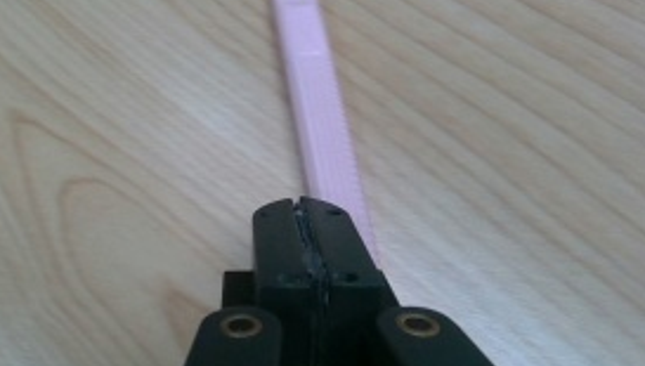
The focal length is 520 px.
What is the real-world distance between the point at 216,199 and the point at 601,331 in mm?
88

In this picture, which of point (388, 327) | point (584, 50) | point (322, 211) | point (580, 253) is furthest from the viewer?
point (584, 50)

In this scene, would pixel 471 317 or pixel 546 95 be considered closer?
pixel 471 317

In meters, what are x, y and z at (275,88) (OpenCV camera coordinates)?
(-0.013, -0.025, 0.139)

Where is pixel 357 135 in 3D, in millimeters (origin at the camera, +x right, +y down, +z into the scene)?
(8, -12, 133)

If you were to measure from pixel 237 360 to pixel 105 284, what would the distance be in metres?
0.068

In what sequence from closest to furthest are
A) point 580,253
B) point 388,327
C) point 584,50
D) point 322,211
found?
point 388,327 → point 322,211 → point 580,253 → point 584,50

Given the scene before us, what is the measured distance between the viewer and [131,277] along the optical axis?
116 millimetres

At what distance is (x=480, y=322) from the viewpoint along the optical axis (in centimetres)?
11.2

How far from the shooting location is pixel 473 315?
113 mm

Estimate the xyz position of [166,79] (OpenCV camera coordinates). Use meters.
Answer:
(-0.044, -0.029, 0.142)

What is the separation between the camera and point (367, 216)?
0.402ft

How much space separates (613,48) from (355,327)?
0.363 feet

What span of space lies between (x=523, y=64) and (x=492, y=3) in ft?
0.070

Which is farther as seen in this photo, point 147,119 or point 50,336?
point 147,119

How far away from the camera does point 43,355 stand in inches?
4.26

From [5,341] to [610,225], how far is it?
0.459ft

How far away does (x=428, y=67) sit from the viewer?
5.57 inches

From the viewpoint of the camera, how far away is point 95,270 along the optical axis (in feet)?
0.384

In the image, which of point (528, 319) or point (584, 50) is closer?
point (528, 319)

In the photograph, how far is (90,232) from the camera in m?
0.121

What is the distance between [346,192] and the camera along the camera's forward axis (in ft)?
0.403

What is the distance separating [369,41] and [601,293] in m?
0.083
